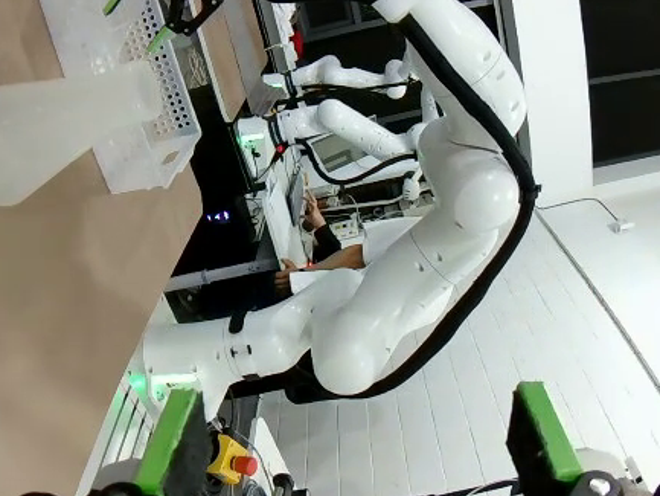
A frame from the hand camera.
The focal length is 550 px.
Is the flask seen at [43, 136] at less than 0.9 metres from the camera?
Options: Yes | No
Yes
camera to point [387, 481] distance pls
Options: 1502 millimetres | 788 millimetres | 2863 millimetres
2863 millimetres
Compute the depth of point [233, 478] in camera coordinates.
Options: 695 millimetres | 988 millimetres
988 millimetres
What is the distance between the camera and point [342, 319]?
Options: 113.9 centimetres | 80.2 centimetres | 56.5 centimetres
80.2 centimetres
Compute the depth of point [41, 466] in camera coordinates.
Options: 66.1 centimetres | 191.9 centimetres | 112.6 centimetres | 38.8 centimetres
38.8 centimetres
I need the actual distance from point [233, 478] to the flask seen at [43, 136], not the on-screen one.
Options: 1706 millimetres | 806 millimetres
806 millimetres
